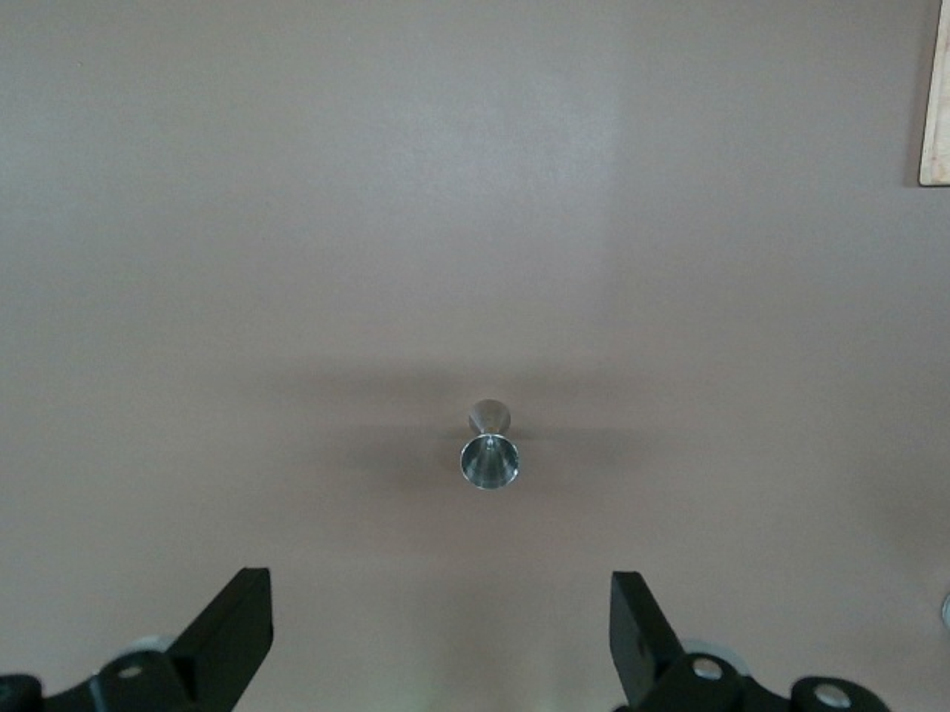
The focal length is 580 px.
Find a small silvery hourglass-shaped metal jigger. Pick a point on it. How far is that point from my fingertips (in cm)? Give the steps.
Where the fingertips would meet: at (443, 579), depth ~ 16.4 cm
Small silvery hourglass-shaped metal jigger: at (490, 456), depth ~ 46.6 cm
Forward = object depth - fingertip depth = 46.6 - 16.4 = 30.2 cm
Right of the fingertips ~ 1.9 cm
Down from the fingertips ~ 1.4 cm
Total distance = sqrt(forward**2 + right**2 + down**2) = sqrt(30.2**2 + 1.9**2 + 1.4**2) = 30.3 cm
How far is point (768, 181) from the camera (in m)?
0.528
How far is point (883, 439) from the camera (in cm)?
58.4
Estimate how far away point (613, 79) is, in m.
0.508
